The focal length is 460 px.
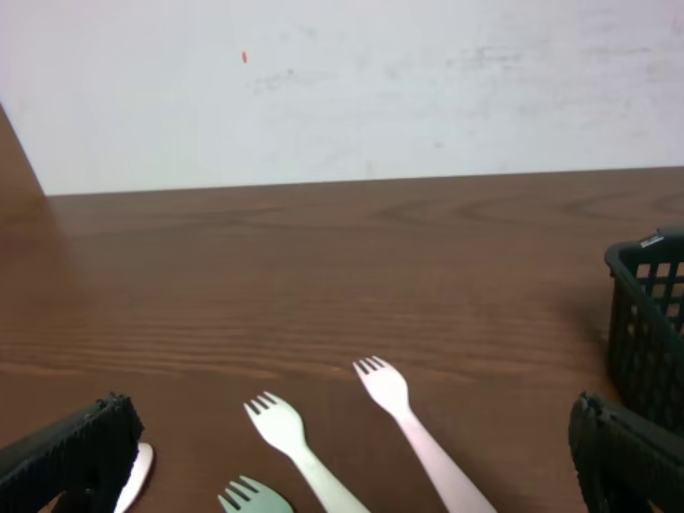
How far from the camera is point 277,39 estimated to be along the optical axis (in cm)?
53.6

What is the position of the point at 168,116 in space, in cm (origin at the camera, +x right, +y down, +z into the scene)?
(-22.5, -18.3, 60.5)

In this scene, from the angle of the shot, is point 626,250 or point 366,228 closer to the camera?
point 626,250

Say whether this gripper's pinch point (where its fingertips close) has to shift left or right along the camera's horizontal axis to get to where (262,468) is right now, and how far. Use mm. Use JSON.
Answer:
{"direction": "left", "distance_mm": 47}

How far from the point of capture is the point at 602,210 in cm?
48.9

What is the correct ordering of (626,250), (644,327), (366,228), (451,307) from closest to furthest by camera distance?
(644,327)
(626,250)
(451,307)
(366,228)

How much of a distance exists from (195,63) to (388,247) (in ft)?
1.087

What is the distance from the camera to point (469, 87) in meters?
0.539

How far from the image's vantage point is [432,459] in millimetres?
265

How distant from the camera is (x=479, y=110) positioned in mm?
552

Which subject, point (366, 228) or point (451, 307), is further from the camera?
point (366, 228)

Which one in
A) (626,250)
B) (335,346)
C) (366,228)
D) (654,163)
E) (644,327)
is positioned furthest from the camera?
(654,163)

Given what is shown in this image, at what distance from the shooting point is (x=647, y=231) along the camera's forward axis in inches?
17.53

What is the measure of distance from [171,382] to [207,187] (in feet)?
1.223

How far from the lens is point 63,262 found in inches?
20.23

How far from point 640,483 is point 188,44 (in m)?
0.606

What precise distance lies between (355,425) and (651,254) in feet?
0.697

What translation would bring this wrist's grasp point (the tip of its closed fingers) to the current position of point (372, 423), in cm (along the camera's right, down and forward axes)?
(1.9, 7.2, 19.6)

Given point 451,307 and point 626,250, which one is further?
point 451,307

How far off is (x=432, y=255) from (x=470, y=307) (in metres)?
0.084

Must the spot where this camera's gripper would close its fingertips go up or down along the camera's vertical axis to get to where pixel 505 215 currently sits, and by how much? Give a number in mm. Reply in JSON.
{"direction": "up", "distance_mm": 78}

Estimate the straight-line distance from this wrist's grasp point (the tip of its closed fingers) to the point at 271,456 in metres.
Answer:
0.208

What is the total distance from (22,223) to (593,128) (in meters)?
0.740

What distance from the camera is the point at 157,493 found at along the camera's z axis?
10.48 inches

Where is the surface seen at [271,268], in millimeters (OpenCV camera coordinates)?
(-70, 12, 460)

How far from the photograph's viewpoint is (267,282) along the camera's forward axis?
0.439 meters

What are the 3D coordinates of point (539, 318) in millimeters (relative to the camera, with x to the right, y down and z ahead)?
(154, 48, 358)
